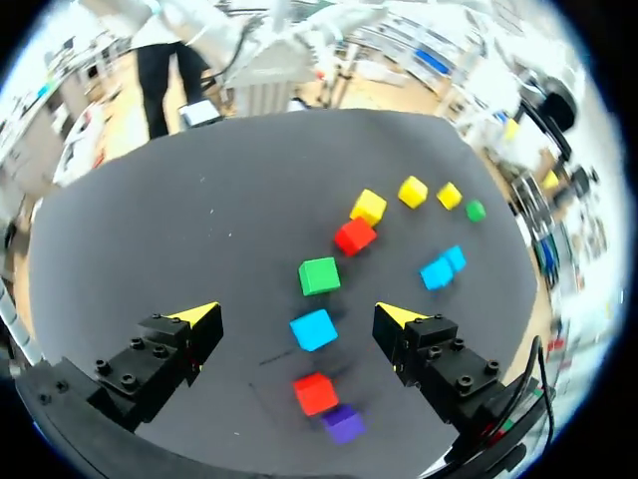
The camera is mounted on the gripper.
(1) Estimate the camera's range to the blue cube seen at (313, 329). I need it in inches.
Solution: 6.5 inches or so.
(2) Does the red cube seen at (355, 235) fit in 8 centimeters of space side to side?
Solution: yes
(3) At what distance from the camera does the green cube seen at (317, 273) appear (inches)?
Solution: The green cube seen at (317, 273) sits about 7.4 inches away.
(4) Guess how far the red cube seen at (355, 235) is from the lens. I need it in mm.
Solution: Maybe 215 millimeters.
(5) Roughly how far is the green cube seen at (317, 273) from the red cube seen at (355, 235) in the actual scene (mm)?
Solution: approx 60 millimeters
